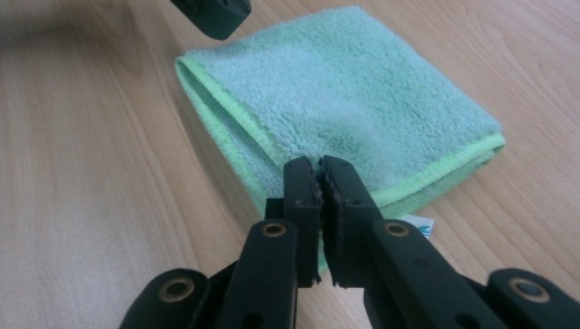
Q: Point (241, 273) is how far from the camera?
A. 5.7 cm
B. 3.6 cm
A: A
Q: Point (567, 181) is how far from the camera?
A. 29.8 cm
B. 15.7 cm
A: B
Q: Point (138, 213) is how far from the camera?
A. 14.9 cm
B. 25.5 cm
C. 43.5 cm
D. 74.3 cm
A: A
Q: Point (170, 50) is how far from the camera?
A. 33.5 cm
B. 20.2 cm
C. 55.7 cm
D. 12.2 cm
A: B
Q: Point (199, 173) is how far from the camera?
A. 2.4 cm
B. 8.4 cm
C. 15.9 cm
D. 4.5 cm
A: C
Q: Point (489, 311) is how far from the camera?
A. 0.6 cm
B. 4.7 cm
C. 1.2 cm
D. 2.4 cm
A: B
